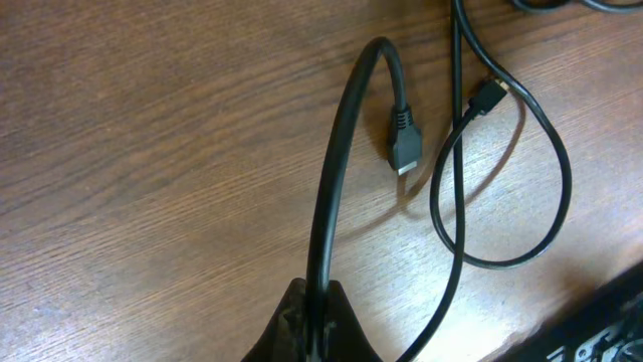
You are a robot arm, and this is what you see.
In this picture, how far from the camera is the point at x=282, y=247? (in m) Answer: The camera is 0.203 metres from the point at x=282, y=247.
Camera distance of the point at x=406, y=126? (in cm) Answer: The point at x=406, y=126 sits about 19.4 centimetres away.
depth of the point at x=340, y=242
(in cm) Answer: That's 21.8 centimetres.
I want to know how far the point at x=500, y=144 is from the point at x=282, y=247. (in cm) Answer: Around 17.6 centimetres, point to point.
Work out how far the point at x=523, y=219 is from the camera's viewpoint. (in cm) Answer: I'd estimate 28.2 centimetres.
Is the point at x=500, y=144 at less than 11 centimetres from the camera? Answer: no
